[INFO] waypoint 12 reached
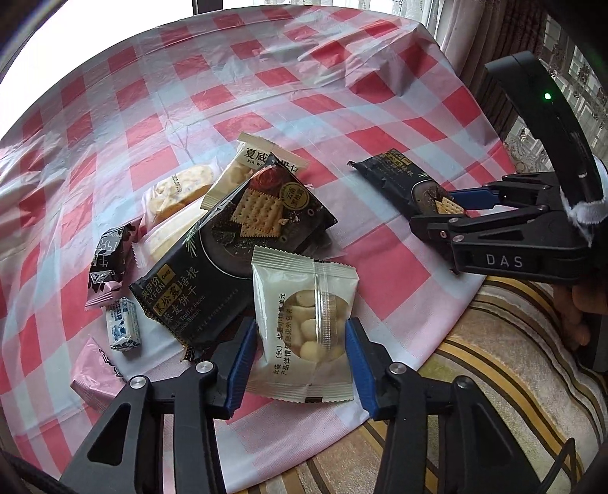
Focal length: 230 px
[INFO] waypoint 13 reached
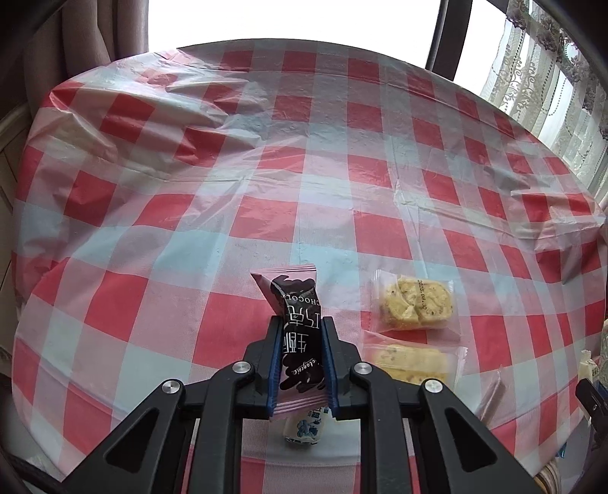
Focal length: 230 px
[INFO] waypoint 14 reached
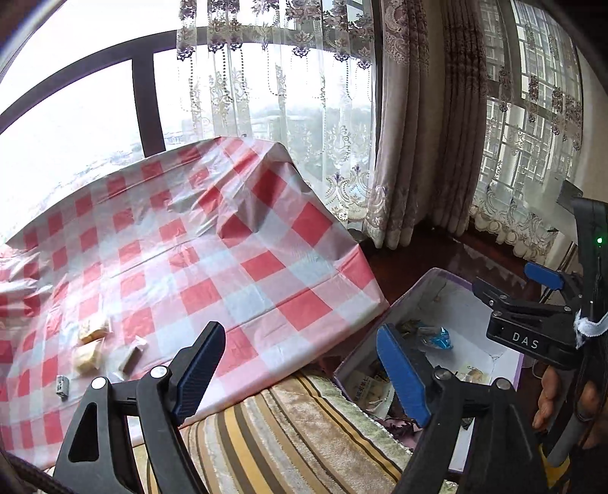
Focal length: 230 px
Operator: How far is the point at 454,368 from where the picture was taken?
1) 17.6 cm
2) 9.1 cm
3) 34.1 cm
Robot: 3
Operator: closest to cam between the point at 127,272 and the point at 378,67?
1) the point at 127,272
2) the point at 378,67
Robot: 1
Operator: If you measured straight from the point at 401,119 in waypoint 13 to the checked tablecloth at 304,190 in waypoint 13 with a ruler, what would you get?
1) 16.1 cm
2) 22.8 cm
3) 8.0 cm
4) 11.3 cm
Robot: 2
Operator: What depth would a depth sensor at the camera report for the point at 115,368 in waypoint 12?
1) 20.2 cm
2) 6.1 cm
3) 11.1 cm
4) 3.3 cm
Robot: 3
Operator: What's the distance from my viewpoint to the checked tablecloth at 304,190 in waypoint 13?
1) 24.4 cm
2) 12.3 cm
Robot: 1
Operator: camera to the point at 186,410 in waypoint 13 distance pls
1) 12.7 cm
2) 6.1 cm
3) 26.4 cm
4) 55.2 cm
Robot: 2
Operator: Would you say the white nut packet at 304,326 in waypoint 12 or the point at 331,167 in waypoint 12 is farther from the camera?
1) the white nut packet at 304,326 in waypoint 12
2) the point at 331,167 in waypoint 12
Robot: 2
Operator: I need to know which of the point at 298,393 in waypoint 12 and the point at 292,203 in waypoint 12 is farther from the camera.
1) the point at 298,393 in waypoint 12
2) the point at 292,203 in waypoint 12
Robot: 2
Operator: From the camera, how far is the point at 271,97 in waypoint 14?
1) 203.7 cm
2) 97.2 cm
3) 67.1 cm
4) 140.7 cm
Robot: 3
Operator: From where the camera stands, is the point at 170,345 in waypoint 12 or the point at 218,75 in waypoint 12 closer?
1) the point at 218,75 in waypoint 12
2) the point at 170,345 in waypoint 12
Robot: 2
